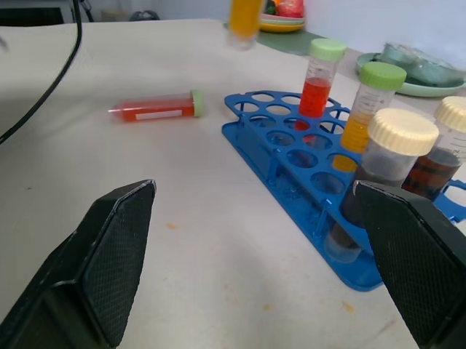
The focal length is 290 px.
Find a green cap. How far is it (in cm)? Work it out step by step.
Location: (381, 75)
Opposite edges: (361, 71), (404, 80)
Size in the image = √((404 - 361)² + (80 - 71)²) = 44 px
True size ≈ 3.3 cm
Distance = focal length × true size / size in the image = 290 × 3.3 / 44 = 21.8 cm
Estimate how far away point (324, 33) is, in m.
0.719
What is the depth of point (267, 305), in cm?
19.4
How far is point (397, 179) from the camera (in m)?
0.166
